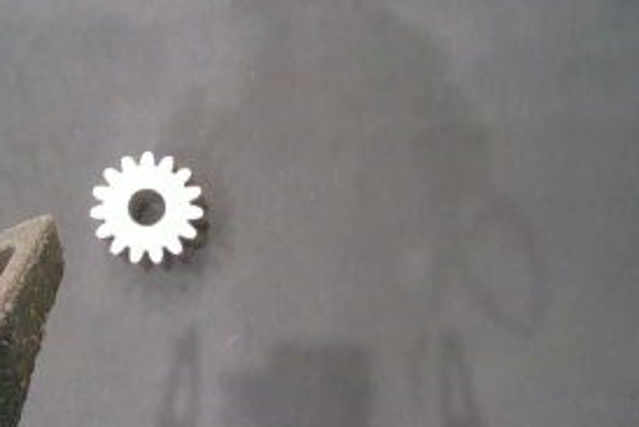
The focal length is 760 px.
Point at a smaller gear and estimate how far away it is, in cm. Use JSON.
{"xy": [150, 211], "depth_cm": 30.1}
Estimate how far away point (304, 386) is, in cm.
30.6
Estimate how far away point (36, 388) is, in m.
0.305
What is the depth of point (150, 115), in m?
0.314
